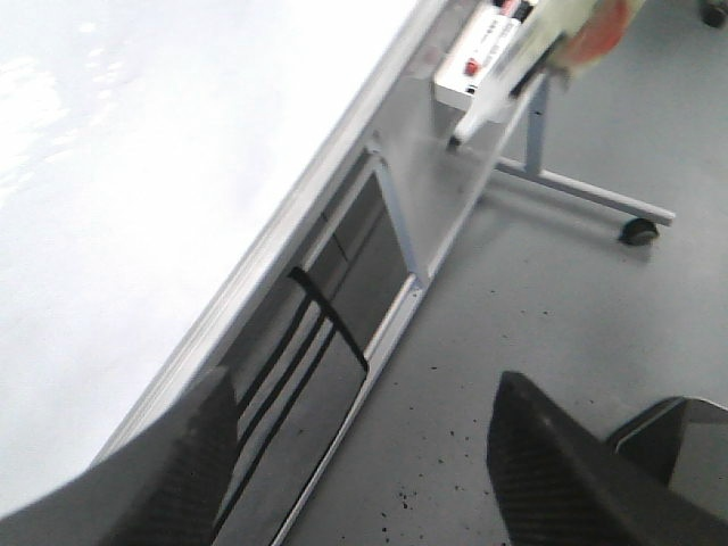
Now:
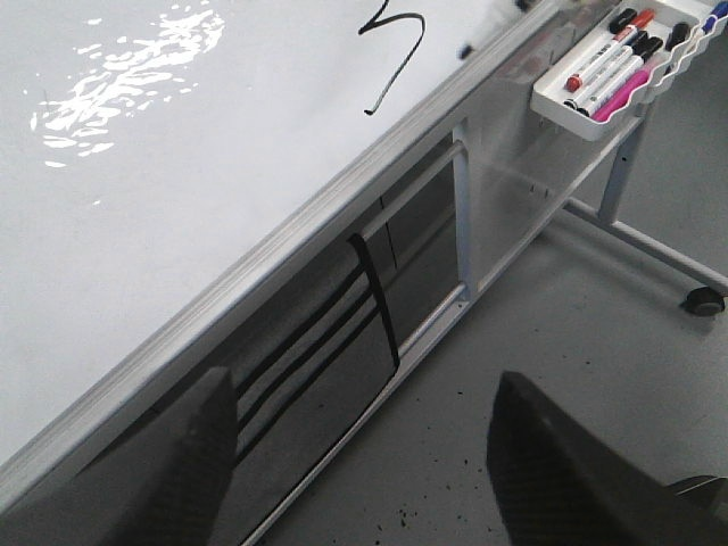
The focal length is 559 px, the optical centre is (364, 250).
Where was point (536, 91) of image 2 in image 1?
[437, 84]
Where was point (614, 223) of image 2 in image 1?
[542, 173]
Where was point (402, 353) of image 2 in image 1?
[369, 355]
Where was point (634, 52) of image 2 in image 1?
[521, 24]
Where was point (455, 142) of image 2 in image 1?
[372, 153]
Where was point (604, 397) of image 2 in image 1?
[566, 341]
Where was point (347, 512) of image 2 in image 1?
[351, 509]
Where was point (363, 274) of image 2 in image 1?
[312, 303]
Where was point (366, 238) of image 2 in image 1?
[307, 268]
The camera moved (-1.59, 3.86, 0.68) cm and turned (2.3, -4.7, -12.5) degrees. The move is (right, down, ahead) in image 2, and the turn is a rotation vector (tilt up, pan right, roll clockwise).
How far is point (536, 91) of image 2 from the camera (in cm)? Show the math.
Match in image 1: (437, 84)
Lens distortion: small
Without the rotation = (437, 84) rotated by (-2.3, 4.7, 12.5) degrees = (515, 130)
Disparity in y = 130 - 91 = 39 px
Pixels from centre = 130 - 250 = -120 px
Depth = (focal length × move down - pixels from centre × move ahead) / disparity = (559 × 3.86 - (-120) × 0.68) / 39 = (2157.74 - (-81.6)) / 39 = 2239.34 / 39 = 57.4 cm
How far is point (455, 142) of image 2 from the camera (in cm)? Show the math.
Match in image 1: (372, 153)
Lens distortion: small
Without the rotation = (372, 153) rotated by (-2.3, 4.7, 12.5) degrees = (436, 184)
Disparity in y = 184 - 142 = 42 px
Pixels from centre = 184 - 250 = -66 px
Depth = (focal length × move down - pixels from centre × move ahead) / disparity = (559 × 3.86 - (-66) × 0.68) / 42 = (2157.74 - (-44.88)) / 42 = 2202.62 / 42 = 52.4 cm
